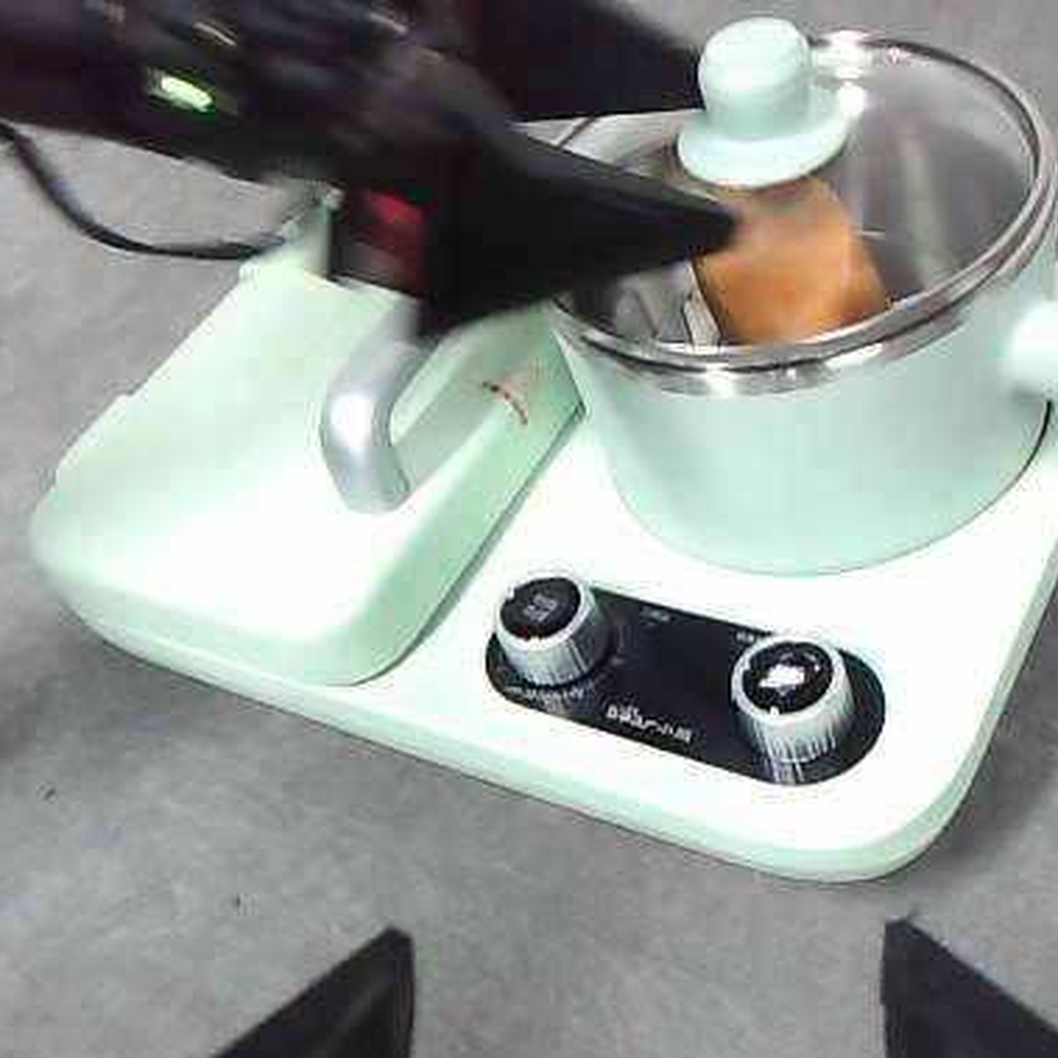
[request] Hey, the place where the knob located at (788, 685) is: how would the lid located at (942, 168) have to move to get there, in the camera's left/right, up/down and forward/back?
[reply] Left by 2.1 inches; down by 6.4 inches; back by 1.6 inches
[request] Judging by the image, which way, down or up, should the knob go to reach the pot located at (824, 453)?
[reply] Up
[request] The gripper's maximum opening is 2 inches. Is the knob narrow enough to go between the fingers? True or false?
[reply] True
